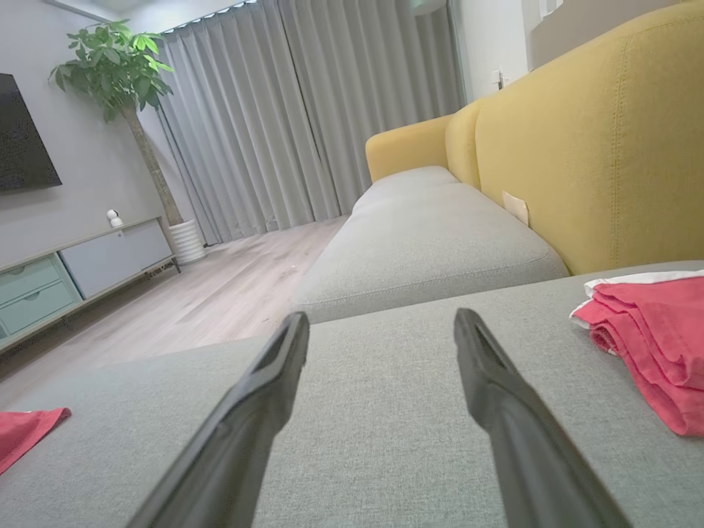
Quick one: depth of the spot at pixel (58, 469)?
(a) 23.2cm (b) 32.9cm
(b)
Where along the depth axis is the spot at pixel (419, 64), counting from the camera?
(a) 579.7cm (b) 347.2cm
(b)
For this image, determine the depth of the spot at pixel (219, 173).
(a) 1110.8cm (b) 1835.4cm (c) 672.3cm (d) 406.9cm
(d)
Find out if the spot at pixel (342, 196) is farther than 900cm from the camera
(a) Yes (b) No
(b)
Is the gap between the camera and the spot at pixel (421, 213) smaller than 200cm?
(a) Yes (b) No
(a)
